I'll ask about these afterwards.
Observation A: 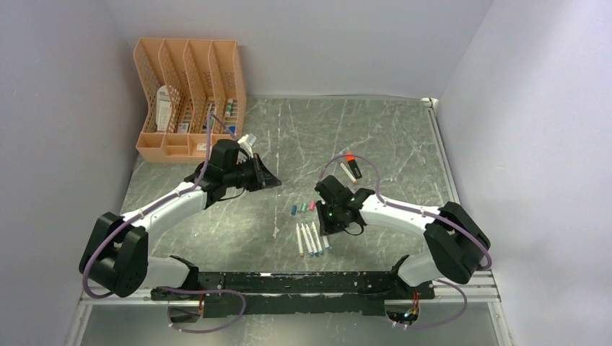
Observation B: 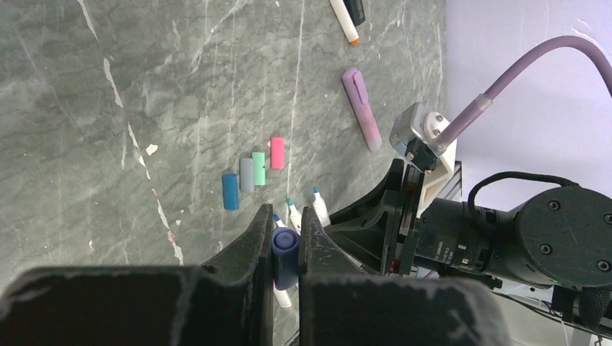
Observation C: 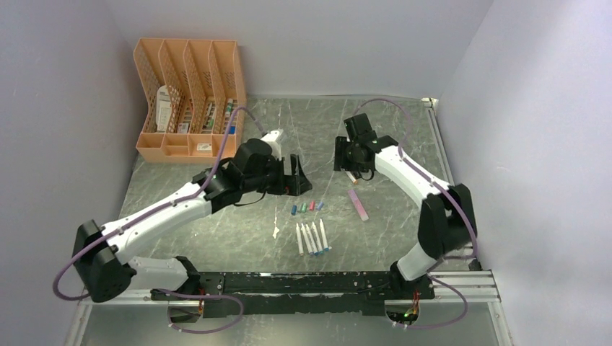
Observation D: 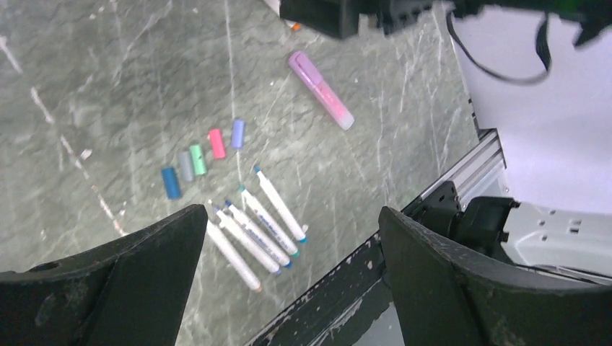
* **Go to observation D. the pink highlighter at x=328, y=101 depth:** 15.6 inches.
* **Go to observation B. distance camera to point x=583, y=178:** 23.1 inches.
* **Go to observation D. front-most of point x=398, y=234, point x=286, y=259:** Point x=398, y=234.
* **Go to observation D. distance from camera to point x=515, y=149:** 24.9 inches.
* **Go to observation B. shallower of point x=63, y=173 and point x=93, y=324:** Point x=93, y=324.
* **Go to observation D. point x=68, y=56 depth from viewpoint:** 10.4 inches.
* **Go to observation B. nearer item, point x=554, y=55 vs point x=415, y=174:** Point x=415, y=174.
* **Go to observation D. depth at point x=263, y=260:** 13.9 inches.
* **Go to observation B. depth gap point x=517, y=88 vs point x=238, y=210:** 12.5 inches.
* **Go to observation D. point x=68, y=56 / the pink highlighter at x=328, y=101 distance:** 10.5 inches.
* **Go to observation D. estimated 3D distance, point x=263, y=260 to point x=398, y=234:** 10.2 inches.
